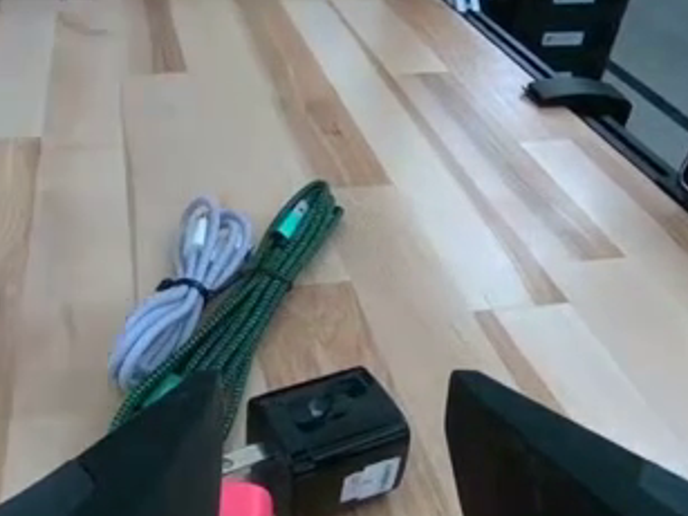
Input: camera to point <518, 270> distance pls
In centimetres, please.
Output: About 32.8 centimetres
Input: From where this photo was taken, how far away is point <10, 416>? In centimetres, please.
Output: About 23.0 centimetres
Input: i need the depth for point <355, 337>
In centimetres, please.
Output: About 28.2 centimetres
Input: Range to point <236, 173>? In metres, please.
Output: About 0.370 metres
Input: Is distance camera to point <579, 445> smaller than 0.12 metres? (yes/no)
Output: Yes
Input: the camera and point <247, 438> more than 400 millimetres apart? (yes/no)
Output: No
